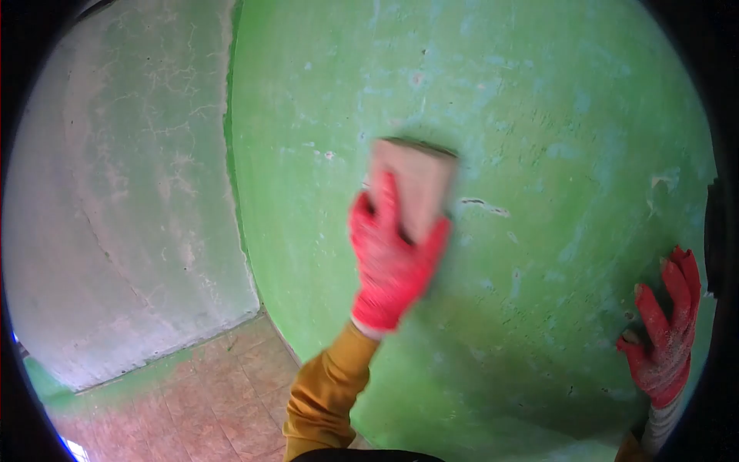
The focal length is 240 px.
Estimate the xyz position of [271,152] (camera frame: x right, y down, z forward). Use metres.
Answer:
(-0.260, -0.241, 0.604)

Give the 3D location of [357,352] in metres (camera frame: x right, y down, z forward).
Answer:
(-0.007, 0.134, 0.255)

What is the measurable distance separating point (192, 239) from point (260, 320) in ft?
3.55

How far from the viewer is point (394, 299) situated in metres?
0.25

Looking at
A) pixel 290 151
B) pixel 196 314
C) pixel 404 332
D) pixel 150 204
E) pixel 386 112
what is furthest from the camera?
pixel 196 314

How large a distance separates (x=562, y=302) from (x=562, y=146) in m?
0.16

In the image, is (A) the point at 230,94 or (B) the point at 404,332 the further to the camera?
(A) the point at 230,94

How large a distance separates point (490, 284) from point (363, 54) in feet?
1.15

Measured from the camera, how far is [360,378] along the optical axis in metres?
0.27

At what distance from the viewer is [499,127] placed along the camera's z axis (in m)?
0.18

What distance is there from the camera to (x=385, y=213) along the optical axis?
0.25 metres

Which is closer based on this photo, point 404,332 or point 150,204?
point 404,332

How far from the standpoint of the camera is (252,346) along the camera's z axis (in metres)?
1.59

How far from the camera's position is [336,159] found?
396 millimetres

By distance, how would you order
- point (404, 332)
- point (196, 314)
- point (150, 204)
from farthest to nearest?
point (196, 314) > point (150, 204) > point (404, 332)

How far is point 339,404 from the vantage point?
0.25 meters

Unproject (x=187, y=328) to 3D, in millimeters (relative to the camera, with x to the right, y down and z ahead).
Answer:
(-1365, 696, 1352)

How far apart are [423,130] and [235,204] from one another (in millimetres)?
1203

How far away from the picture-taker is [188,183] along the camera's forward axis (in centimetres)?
91.1

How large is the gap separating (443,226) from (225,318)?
1.92 meters

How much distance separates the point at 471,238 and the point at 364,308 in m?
0.15

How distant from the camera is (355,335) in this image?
0.26 m

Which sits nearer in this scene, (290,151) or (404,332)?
(404,332)
